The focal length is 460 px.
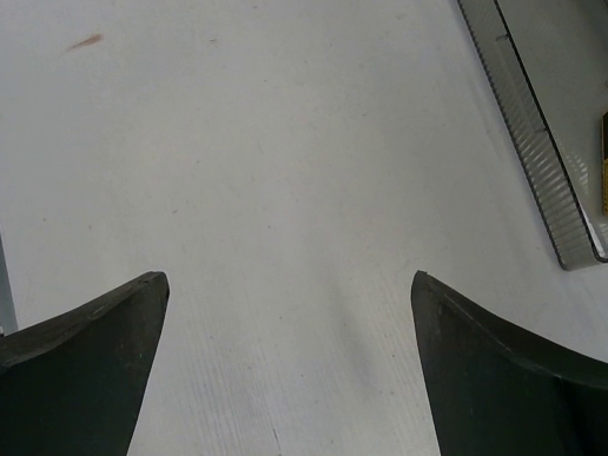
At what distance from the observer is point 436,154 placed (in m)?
0.335

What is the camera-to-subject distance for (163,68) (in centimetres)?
37.5

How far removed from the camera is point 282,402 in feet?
0.999

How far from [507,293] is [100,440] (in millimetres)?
274

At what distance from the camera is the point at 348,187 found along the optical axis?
13.22 inches

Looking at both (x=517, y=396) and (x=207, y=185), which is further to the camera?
(x=207, y=185)

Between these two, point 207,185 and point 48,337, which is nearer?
point 48,337

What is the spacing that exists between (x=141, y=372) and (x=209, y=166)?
0.239 meters

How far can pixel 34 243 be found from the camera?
34.9 centimetres

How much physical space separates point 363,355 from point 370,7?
0.270m

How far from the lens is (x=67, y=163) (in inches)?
14.27

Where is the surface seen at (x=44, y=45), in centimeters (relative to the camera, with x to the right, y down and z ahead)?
(-22.0, -15.5, 39.2)

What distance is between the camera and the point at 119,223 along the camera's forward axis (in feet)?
1.136

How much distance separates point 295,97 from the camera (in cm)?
35.7

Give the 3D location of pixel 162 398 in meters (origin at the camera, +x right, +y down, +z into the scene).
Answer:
(-0.097, 0.116, 0.312)

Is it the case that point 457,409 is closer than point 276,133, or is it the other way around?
point 457,409

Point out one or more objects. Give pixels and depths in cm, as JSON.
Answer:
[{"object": "drawer", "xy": [520, 98], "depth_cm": 30.3}]

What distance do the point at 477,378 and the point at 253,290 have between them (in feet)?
0.790
